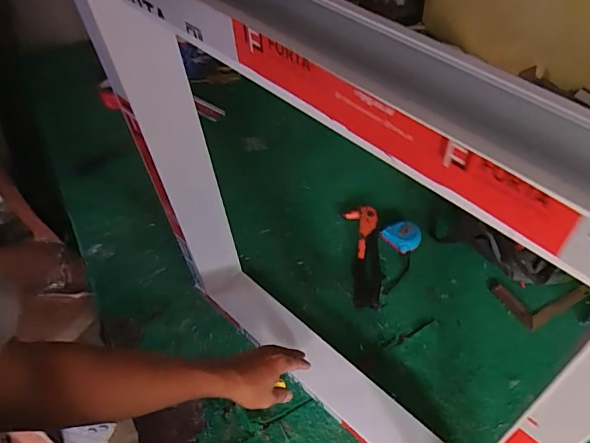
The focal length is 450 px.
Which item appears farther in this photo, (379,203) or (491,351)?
(379,203)

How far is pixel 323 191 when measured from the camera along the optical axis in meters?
0.98

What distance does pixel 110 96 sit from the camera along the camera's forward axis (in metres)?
1.24

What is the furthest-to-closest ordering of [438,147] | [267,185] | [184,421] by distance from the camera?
[267,185]
[184,421]
[438,147]

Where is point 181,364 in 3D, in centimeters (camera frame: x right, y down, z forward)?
(-13.1, 17.2, 55.4)

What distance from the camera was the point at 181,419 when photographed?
71.1cm

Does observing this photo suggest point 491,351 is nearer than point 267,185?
Yes

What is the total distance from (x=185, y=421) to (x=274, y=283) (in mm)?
288

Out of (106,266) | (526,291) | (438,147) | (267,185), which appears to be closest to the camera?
(438,147)

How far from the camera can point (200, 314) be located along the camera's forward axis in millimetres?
839

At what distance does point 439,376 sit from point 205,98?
0.90 meters

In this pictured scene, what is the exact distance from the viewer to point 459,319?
2.601 feet

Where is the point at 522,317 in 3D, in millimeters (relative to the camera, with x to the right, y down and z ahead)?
(435, 184, 792)

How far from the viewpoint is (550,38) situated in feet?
5.17

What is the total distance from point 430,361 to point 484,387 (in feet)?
0.32

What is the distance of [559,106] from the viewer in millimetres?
246

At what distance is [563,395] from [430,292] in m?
0.59

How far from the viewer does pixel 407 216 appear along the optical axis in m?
0.92

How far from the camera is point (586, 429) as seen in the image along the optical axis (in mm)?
254

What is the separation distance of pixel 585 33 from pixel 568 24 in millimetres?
65

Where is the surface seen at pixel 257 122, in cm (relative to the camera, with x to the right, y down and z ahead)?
(-7.9, -23.1, 113.9)

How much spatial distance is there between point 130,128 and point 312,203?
1.476 feet

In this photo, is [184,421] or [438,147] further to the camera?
[184,421]
